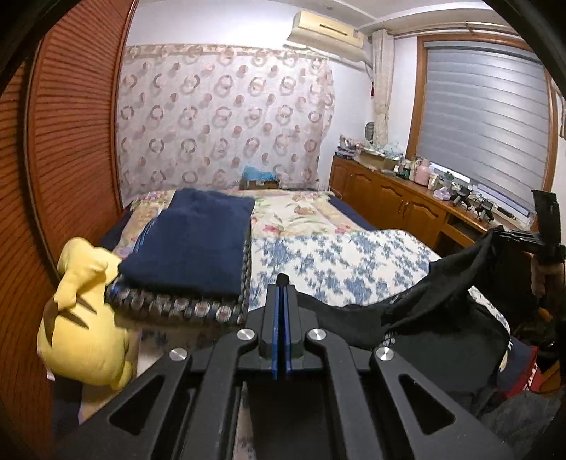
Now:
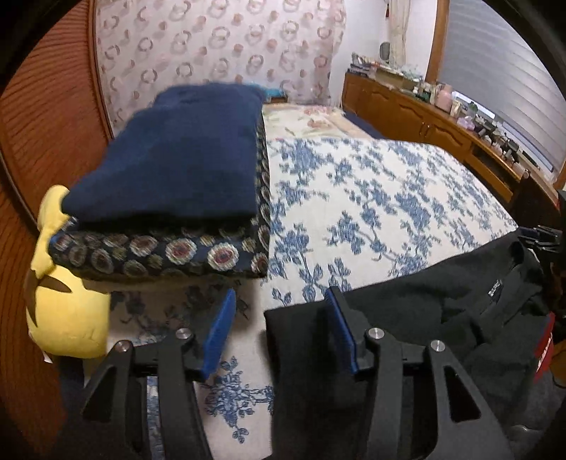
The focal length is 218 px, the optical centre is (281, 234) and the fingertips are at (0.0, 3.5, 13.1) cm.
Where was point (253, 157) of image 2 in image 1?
[241, 260]
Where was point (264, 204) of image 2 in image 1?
[246, 289]
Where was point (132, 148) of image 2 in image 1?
[162, 241]
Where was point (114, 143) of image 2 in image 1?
[150, 234]
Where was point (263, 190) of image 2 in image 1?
[246, 280]
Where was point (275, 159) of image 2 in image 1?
[258, 254]
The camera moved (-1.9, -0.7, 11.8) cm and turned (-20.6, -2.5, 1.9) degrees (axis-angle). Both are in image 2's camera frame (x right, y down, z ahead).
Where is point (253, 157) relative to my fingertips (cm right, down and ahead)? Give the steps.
In image 1: (241, 260)
Lens distortion: too large to triangulate
Depth by eye: about 13.6 cm
Right of the camera: about -1.8 cm
Down from the camera: about -5.0 cm
From the fingertips = (right, down, depth) - fingertips = (-1.8, -5.0, 13.6) - (0.0, 3.5, 13.1) = (-1.8, -8.5, 0.5) cm
Would closing now pinch that exact spot? no
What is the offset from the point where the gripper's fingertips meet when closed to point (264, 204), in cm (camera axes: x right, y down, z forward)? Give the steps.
In image 1: (246, 289)
Lens distortion: small
Corrected for the turn = (246, 289) rotated by (20.6, 2.5, -1.9) degrees = (257, 210)
Shift in x = 257 - 264 = -7 px, too small to triangulate
Depth by eye: about 14.7 cm
Right of the camera = (x - centre x) * depth / focal length = (264 - 281) * 14.7 / 218 = -1.1 cm
Down from the camera = (y - centre y) * depth / focal length = (204 - 234) * 14.7 / 218 = -2.0 cm
From the fingertips = (right, down, depth) - fingertips = (-1.1, -2.0, 14.7) - (0.0, 3.5, 13.1) = (-1.1, -5.5, 1.6) cm
Would closing now pinch that exact spot? no
